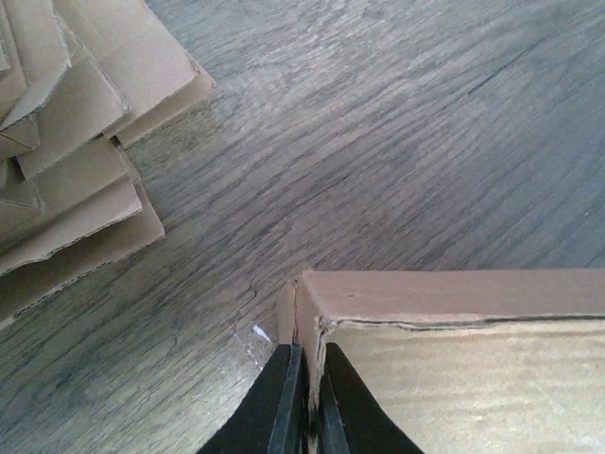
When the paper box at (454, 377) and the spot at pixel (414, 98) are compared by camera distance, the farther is the spot at pixel (414, 98).
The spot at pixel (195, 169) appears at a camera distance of 0.200 m.
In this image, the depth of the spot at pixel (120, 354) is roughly 0.177 m.
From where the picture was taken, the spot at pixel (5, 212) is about 0.145 m away.
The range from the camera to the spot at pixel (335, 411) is 0.061 m.
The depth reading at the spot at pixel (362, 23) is 0.232 m.
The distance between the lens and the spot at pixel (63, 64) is 0.168 m.
